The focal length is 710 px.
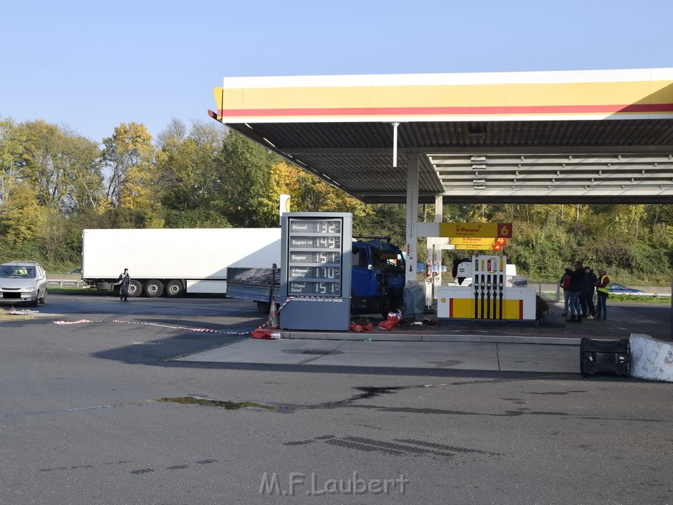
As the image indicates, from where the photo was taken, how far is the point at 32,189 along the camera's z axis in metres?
62.0

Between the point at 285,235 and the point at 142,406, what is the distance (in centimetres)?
896

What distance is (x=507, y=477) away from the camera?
574 cm

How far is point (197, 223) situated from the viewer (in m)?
58.5

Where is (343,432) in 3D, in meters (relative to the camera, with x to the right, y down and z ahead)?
(0.08, 1.84, 7.25)

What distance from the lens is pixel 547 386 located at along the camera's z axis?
10.1 m

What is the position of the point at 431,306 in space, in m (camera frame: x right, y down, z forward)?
(3.38, 1.91, 25.09)

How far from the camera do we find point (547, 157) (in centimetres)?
2277

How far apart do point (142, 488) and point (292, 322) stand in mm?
11628

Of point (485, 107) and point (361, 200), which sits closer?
point (485, 107)

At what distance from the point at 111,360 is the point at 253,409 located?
5.40 meters

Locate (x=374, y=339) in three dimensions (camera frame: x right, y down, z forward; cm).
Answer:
(89, 199, 1630)

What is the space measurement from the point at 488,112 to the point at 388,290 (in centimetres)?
683

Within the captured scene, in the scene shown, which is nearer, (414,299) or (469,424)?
(469,424)

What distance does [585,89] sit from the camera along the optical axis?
16.0 meters

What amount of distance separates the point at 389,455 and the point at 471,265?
12885 mm

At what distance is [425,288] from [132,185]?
46.1 meters

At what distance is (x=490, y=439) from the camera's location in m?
6.98

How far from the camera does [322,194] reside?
158 ft

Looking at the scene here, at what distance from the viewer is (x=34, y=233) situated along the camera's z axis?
192 feet

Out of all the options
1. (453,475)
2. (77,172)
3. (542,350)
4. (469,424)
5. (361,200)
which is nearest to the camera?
(453,475)

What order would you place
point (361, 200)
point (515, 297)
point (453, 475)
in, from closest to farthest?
1. point (453, 475)
2. point (515, 297)
3. point (361, 200)

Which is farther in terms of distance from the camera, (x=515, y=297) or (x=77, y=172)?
(x=77, y=172)
